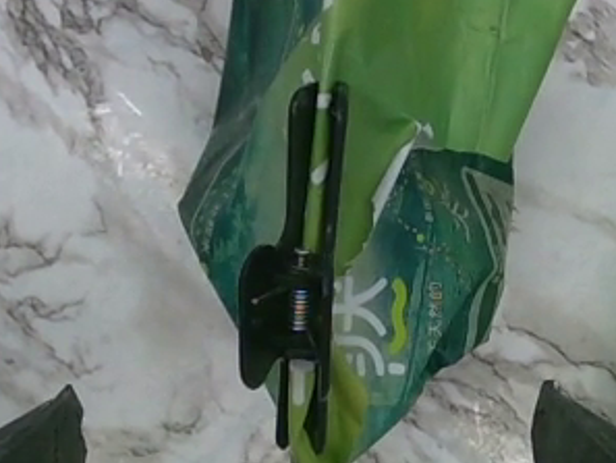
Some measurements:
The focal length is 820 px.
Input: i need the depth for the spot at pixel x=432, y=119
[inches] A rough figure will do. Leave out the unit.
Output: 9
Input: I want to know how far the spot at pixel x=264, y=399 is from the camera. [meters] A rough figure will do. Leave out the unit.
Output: 0.37
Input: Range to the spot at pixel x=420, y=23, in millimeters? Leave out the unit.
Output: 224
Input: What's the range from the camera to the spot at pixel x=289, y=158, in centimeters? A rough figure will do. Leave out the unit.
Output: 20
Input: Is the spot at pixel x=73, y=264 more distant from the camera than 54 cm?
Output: no
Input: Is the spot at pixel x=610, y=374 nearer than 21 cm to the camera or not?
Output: no
